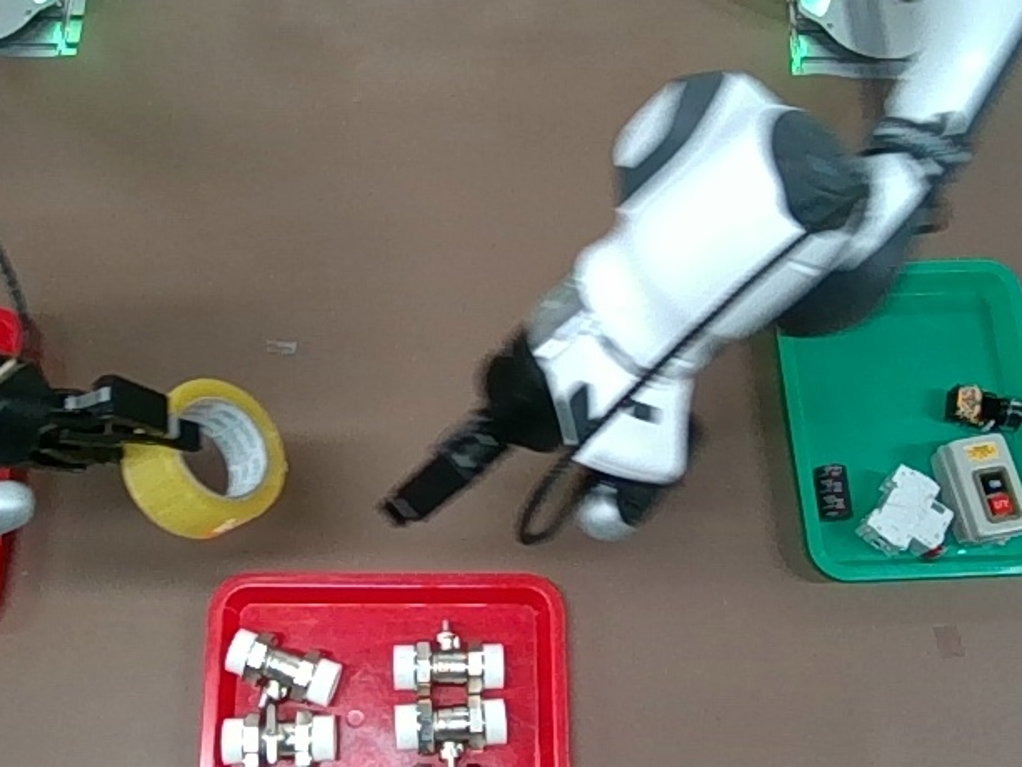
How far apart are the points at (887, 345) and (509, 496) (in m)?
0.43
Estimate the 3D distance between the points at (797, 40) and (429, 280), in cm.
53.3
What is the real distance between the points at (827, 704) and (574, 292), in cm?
62.5
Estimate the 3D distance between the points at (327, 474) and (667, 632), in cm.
36.9
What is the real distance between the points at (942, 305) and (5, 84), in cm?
107.1
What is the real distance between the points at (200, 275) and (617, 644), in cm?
58.1
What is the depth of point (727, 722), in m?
1.02
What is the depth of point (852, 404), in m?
1.12
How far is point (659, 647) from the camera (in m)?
1.04
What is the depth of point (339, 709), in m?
1.02
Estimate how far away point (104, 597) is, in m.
1.06
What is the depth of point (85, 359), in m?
1.14
